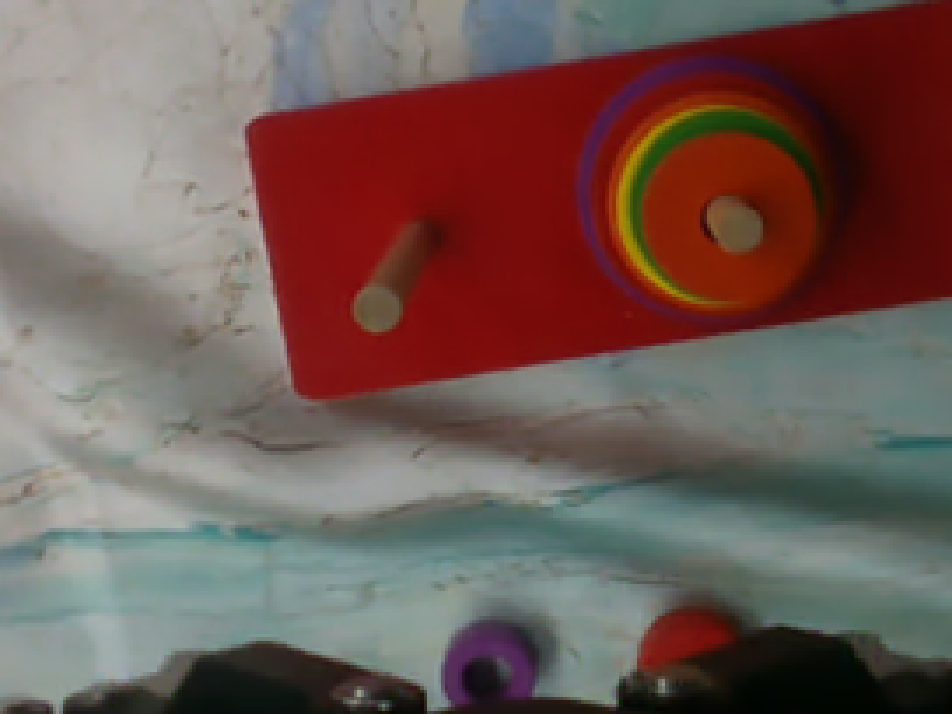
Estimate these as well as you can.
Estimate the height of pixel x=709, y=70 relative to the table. 1.9 centimetres.
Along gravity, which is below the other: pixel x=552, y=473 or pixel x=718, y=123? Pixel x=552, y=473.
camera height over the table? 32.1 centimetres.
